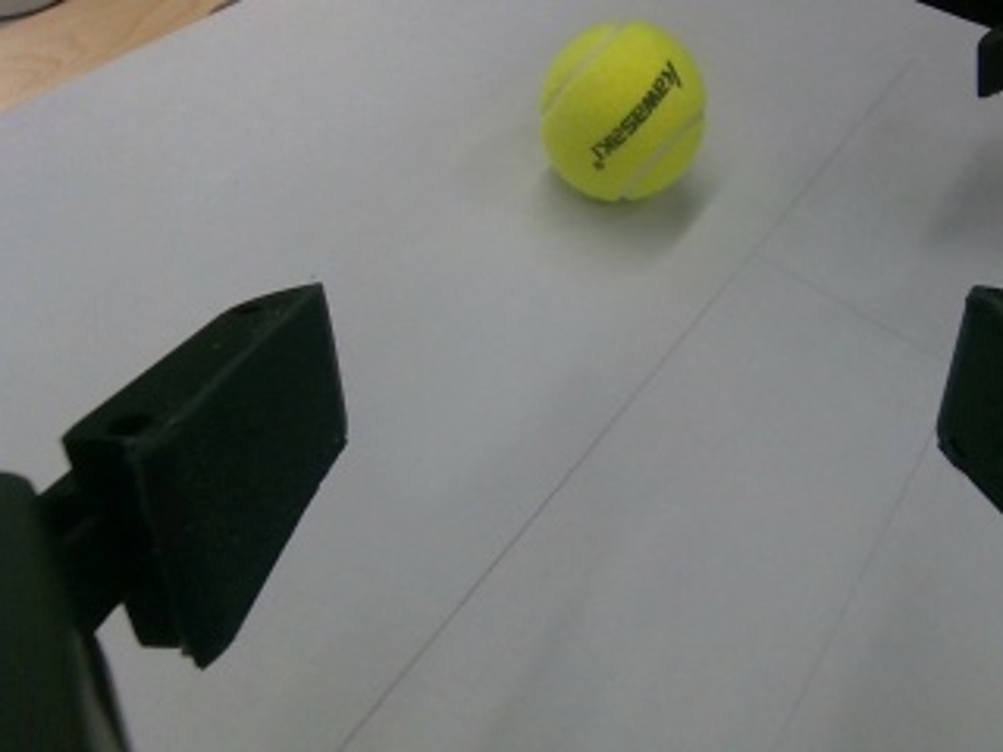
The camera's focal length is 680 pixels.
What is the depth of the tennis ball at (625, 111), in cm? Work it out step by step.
True span ~ 6.1 cm
Opposite edges: (540, 111), (703, 111)
Span in the image = 703 - 540 = 163 px
Distance from the camera = focal length * true span / span in the image = 680 * 6.1 / 163 = 25.4 cm
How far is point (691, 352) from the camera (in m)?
0.251
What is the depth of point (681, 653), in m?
0.190
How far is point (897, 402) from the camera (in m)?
0.246
